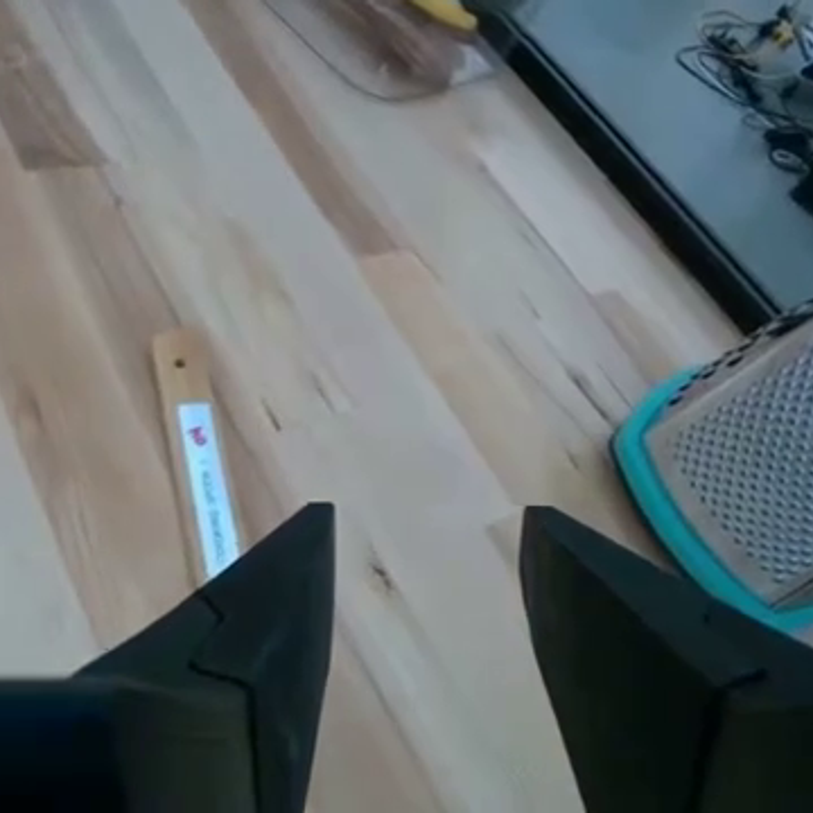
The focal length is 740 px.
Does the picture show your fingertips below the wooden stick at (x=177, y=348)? Yes.
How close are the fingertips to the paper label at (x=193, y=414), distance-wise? 195 millimetres.
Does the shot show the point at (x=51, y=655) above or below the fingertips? Below.
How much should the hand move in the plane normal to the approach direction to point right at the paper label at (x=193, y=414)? 77 millimetres to the left, then 47 millimetres down.
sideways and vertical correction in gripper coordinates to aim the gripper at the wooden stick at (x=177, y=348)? 87 millimetres to the left, then 27 millimetres down.
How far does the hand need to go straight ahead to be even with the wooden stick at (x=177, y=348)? 196 millimetres.
